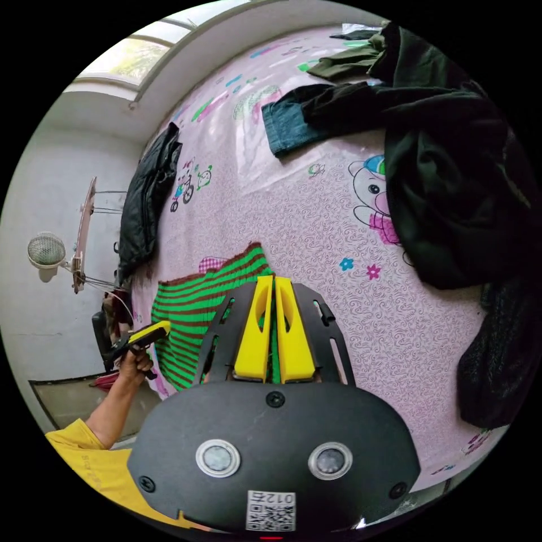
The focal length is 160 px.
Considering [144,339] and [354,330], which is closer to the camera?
[354,330]

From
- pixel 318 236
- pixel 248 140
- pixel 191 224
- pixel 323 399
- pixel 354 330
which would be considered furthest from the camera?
pixel 191 224

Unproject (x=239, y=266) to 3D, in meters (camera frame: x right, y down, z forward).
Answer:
(-0.046, -0.013, 0.216)

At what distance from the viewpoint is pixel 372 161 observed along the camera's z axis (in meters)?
0.13

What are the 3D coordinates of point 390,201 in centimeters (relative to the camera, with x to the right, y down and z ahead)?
(11.4, -7.2, 11.7)

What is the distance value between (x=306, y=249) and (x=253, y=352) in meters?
0.14

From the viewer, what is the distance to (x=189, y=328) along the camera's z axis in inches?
9.66

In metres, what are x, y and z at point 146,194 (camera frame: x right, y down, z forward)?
(-0.391, -0.254, 0.361)

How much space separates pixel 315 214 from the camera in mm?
169

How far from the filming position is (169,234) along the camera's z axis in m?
0.37

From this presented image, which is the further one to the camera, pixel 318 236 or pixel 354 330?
pixel 318 236

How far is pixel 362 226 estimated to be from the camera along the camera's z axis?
14.2 cm

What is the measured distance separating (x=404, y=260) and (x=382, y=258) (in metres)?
0.02

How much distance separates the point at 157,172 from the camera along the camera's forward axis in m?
0.38

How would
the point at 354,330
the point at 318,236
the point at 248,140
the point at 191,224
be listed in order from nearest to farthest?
the point at 354,330 → the point at 318,236 → the point at 248,140 → the point at 191,224

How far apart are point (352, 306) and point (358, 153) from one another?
0.18 m

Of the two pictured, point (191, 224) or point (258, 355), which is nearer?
point (258, 355)

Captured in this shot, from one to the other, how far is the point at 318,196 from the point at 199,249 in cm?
23.1

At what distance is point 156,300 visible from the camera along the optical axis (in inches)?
13.77

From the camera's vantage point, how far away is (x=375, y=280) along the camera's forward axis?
0.14m

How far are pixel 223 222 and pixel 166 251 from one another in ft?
0.79

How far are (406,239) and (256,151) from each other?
0.838 feet

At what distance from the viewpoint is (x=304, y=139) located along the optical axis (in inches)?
6.47
